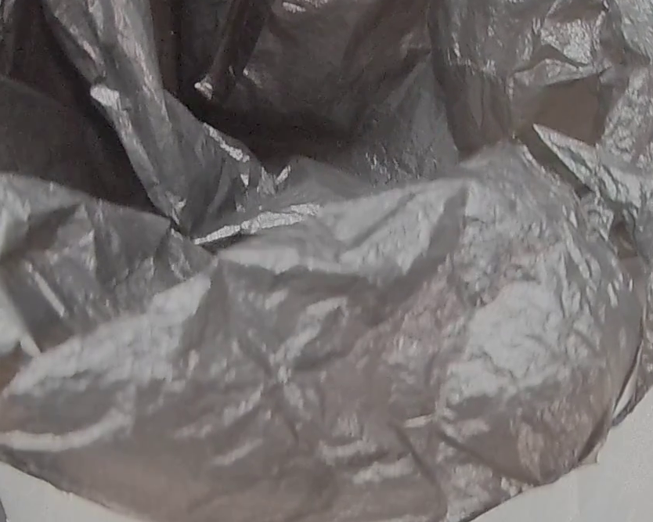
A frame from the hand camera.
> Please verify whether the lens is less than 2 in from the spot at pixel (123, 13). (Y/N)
N
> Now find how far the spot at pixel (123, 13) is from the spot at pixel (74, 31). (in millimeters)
Roughly 15 mm.
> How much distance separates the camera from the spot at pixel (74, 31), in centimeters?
10.4 cm, roughly.
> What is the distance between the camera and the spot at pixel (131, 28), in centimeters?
Close to 10.9 cm.
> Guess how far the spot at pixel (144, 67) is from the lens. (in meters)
0.117 m, roughly.
